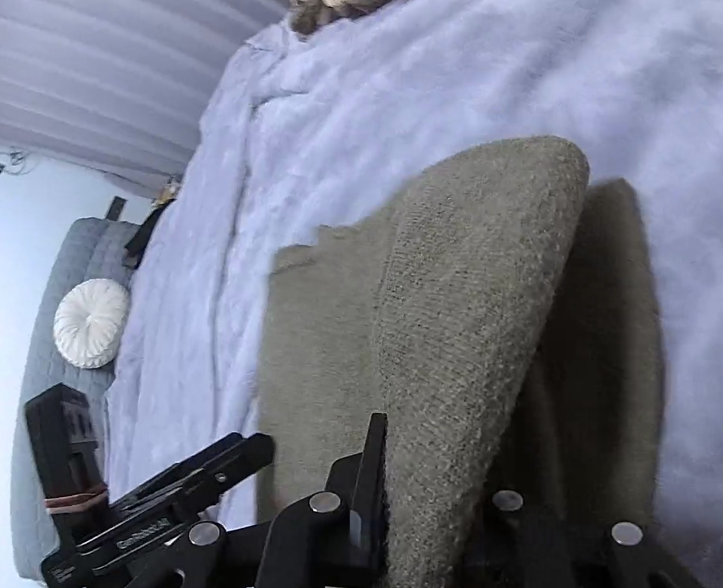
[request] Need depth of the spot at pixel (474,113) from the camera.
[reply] 22.1 cm
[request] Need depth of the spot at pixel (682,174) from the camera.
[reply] 11.4 cm
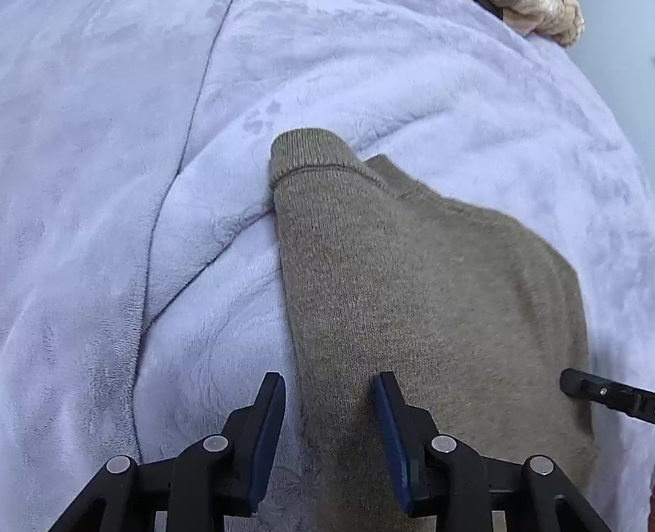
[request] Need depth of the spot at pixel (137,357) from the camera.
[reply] 14.9 cm
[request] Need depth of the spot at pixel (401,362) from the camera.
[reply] 13.1 cm
